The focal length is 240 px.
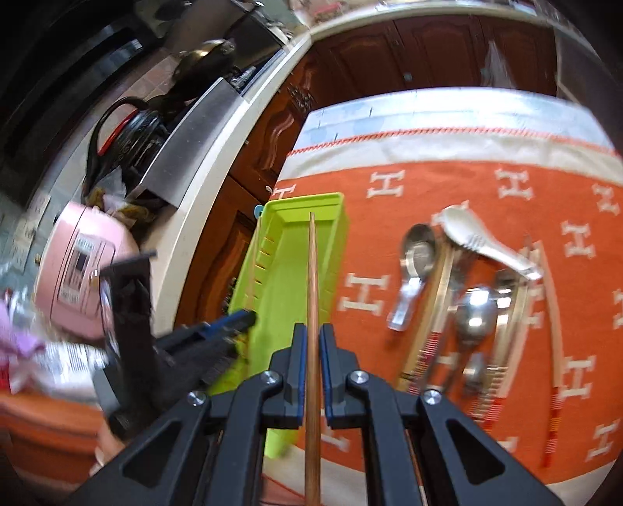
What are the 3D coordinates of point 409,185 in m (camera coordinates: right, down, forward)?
(0.121, -0.104, 0.269)

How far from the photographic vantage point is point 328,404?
7.1 cm

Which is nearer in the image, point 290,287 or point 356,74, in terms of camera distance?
point 290,287

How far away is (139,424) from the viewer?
0.315 feet

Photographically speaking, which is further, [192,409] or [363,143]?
[363,143]

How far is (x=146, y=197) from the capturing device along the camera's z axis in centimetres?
35.8

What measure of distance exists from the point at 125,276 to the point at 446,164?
1.131ft

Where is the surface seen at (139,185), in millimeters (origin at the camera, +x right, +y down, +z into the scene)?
(-284, -136, 298)

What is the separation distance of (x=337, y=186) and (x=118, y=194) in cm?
41.3

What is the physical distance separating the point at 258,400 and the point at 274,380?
0.037ft

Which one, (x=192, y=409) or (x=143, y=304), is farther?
(x=143, y=304)

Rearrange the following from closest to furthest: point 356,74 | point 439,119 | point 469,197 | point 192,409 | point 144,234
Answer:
point 192,409
point 469,197
point 439,119
point 144,234
point 356,74

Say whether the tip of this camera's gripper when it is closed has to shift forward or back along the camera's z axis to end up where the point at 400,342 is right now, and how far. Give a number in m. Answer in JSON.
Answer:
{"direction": "forward", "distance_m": 0.082}

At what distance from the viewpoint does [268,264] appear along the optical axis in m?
0.317

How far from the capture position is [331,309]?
0.850 ft

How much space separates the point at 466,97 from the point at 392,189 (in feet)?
0.866

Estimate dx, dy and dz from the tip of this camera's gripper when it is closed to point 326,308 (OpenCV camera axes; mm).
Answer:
(13, 5, 115)

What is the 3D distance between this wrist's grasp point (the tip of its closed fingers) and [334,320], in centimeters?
12.9

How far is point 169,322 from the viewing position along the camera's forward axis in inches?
12.00

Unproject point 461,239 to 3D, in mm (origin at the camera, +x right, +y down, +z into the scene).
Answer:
(146, -28, 199)

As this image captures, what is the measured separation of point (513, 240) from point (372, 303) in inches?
6.78

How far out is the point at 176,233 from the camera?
1.073 ft

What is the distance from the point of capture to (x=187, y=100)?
0.596m

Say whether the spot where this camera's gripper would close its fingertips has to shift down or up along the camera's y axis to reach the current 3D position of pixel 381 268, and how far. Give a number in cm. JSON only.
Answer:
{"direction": "up", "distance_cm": 3.6}

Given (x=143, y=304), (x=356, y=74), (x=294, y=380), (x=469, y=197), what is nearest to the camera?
(x=294, y=380)

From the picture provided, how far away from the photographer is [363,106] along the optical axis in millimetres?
383

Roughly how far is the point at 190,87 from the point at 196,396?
0.861 meters
